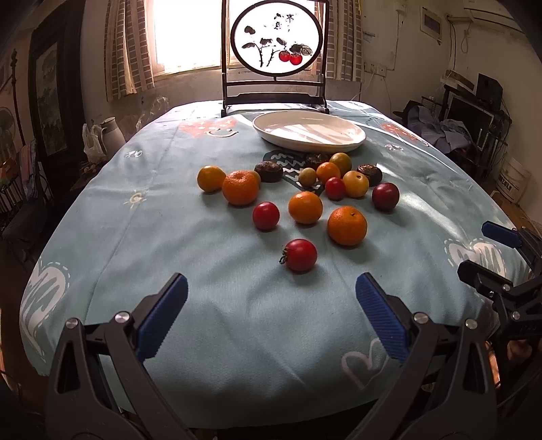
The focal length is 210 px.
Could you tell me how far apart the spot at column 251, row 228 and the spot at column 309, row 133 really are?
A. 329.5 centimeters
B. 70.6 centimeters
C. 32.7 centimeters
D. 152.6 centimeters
C

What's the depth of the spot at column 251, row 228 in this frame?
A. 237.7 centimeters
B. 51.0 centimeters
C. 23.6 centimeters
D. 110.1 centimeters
C

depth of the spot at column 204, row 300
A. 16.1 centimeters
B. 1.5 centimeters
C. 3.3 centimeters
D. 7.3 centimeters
A

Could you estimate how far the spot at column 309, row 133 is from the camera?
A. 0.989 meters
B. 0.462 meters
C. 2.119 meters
B

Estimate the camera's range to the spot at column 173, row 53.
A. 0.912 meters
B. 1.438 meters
A

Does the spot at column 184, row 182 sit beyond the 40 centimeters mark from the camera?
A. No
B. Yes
A

